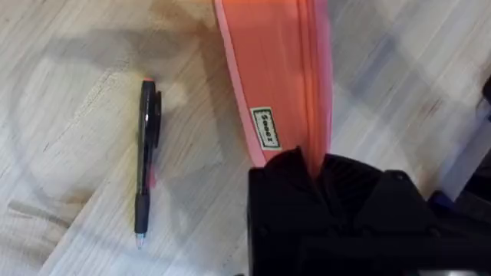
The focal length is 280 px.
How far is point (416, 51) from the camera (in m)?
0.30
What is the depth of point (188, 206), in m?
0.26
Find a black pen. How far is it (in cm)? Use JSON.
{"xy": [147, 162], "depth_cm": 23.1}
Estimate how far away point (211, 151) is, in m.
0.25
